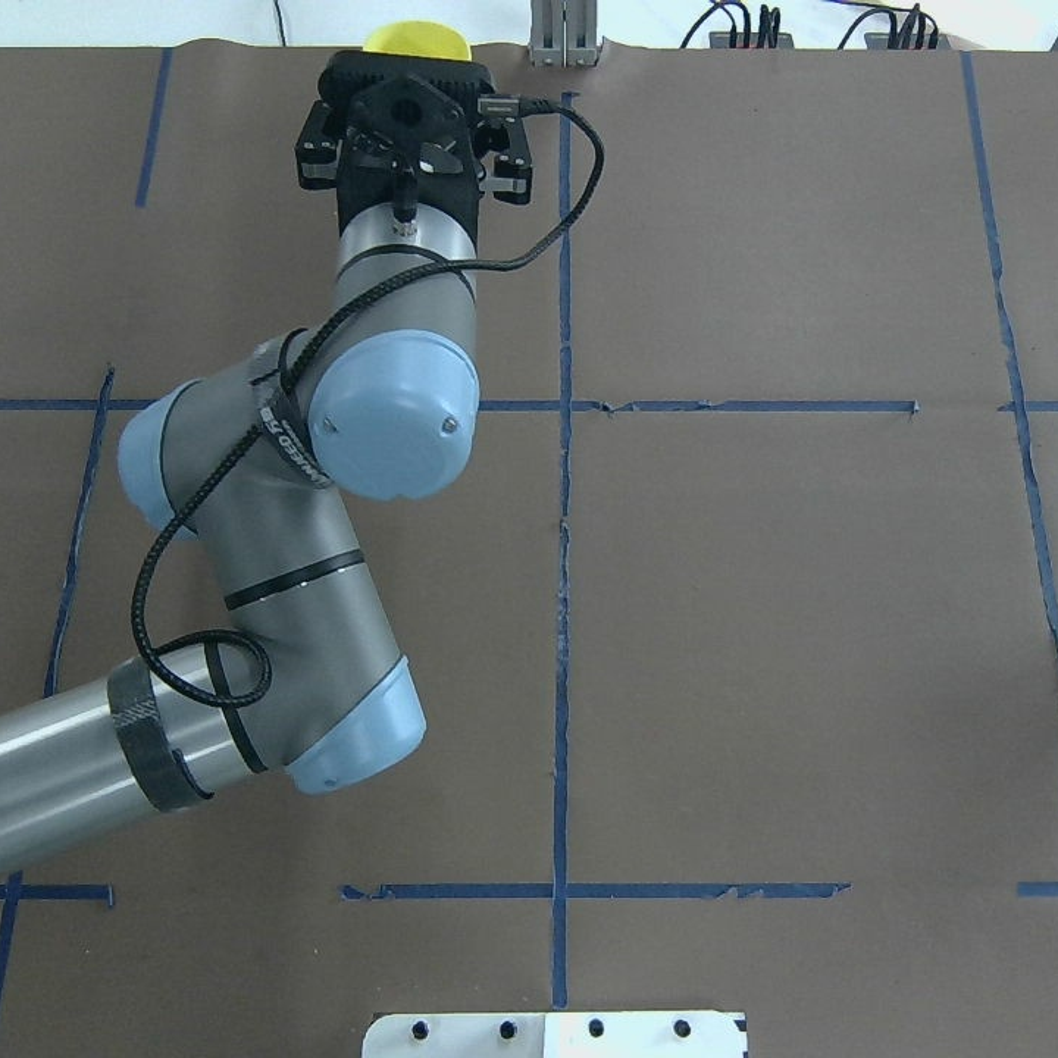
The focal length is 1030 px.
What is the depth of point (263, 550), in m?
0.513
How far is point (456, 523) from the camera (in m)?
0.854
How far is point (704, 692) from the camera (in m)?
0.810
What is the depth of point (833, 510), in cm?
86.4
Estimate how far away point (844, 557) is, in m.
0.853
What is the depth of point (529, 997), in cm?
73.1
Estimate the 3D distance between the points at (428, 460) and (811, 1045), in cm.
51.5
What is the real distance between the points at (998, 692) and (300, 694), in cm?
55.9
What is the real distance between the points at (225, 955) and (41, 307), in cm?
59.1
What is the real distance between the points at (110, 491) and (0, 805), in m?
0.434
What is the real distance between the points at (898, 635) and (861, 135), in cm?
50.2
